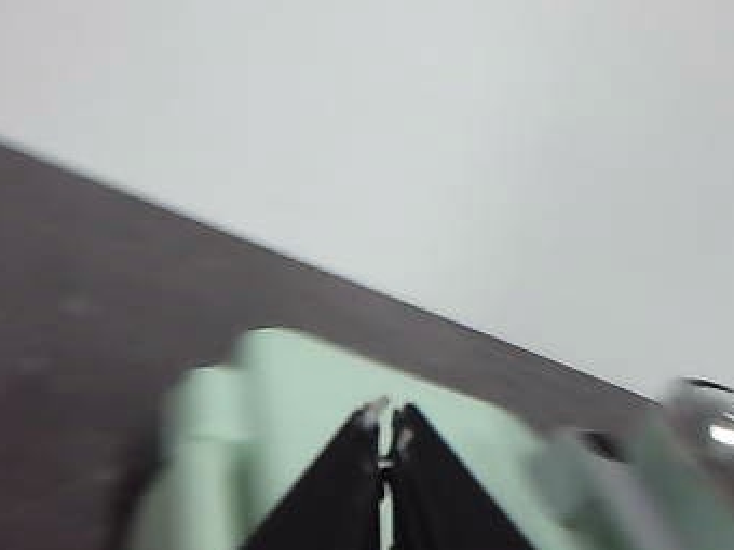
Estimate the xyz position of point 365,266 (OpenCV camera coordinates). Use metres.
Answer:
(-0.001, -0.007, 0.824)

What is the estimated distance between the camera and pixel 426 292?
0.849m

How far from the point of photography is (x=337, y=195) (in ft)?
2.586

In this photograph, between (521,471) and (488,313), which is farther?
(488,313)

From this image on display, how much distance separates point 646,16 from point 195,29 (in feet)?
1.173

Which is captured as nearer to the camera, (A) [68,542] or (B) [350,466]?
(B) [350,466]

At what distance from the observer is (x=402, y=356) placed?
0.735 meters

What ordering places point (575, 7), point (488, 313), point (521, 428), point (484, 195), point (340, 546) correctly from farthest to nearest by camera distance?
point (488, 313) > point (484, 195) > point (575, 7) > point (521, 428) > point (340, 546)

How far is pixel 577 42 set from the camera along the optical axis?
0.771 m

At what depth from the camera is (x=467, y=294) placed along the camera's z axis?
85.9 cm

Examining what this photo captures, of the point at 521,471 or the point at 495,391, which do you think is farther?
the point at 495,391

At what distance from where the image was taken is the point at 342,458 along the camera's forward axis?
105mm

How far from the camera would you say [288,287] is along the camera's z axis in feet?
2.432

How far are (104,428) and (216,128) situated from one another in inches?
12.57

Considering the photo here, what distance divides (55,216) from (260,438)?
32.9 centimetres

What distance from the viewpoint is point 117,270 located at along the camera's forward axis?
24.66 inches

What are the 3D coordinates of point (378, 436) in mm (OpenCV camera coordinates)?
(1, 18, 110)

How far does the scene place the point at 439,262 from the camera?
838 mm

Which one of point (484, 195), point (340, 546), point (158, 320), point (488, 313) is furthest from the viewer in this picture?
point (488, 313)

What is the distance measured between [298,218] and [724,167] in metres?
0.378

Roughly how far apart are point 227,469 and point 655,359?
0.655 meters

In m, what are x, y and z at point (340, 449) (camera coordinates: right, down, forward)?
(-0.003, 0.019, 0.107)

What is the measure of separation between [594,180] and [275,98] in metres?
0.286
